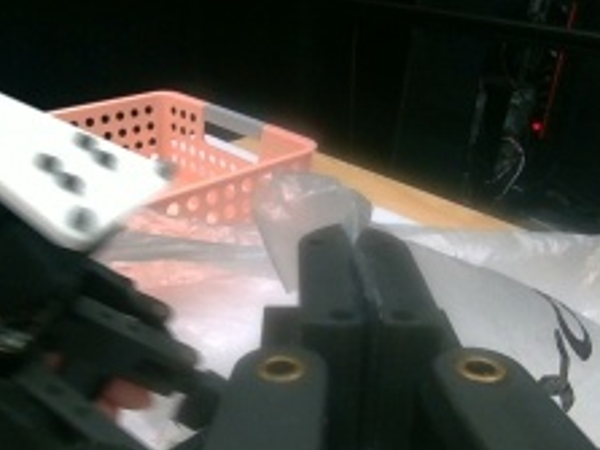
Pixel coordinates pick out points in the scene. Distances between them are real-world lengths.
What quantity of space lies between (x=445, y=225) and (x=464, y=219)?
25mm

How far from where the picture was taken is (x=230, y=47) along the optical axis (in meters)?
1.420

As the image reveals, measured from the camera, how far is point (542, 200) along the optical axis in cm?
198.5

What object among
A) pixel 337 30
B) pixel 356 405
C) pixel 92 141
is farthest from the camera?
pixel 337 30

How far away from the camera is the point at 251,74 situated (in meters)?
1.499

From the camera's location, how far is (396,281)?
0.092 meters

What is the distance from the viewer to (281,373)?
0.074 metres

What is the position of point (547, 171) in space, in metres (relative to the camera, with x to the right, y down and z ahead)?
(0.840, -0.181, 1.994)

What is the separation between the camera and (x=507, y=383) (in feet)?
0.226

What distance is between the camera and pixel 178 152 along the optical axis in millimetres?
571

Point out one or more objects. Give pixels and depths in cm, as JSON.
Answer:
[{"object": "pink perforated basket", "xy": [186, 138], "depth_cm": 55.6}]

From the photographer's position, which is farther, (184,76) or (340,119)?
(340,119)

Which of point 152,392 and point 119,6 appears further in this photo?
point 119,6

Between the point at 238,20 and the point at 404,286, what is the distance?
1.422 meters

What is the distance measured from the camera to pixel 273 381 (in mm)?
70

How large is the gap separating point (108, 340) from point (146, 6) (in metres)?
1.148

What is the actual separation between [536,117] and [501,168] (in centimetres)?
21.4

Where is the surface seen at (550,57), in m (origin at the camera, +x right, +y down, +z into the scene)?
(0.801, -0.532, 1.898)
